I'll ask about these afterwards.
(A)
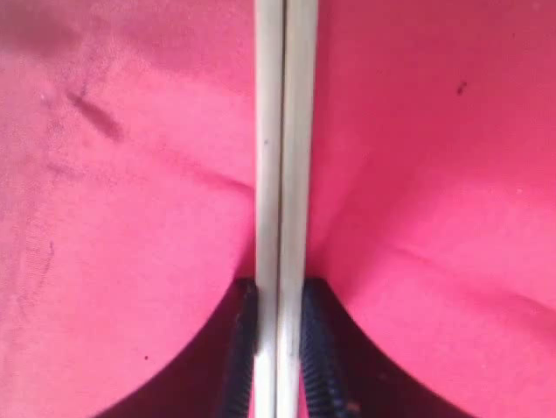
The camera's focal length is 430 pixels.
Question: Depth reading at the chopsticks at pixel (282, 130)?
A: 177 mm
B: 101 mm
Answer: B

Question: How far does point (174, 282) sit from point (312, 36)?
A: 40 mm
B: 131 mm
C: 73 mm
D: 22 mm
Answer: C

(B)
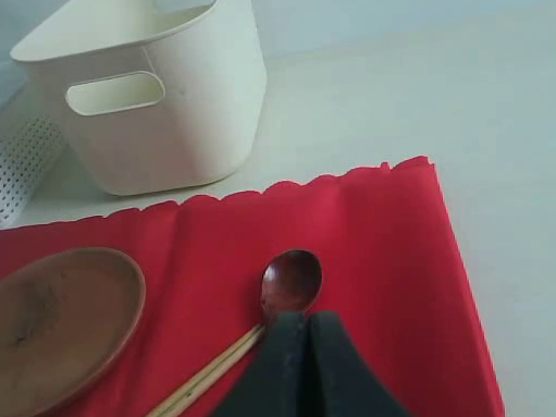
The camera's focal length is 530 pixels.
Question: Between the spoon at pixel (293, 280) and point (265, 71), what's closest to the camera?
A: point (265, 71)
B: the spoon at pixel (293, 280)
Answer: B

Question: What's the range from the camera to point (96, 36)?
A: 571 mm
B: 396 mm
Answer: A

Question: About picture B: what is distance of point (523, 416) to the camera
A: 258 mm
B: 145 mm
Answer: A

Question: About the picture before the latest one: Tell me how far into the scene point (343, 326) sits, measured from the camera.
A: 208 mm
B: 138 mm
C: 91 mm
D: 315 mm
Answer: C

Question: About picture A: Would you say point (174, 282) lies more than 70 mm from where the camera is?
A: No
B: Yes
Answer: B

